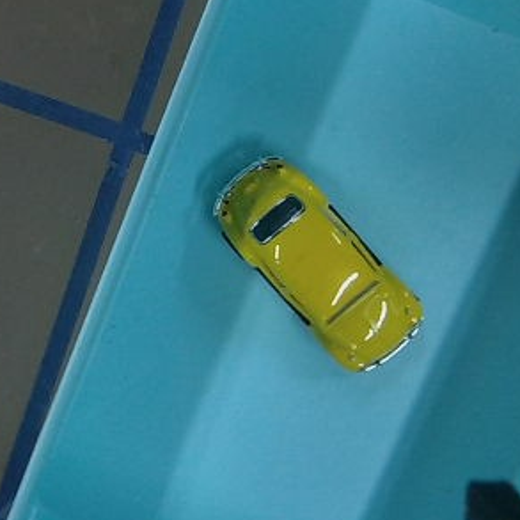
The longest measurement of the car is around 109 millimeters.
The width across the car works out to 41 millimeters.
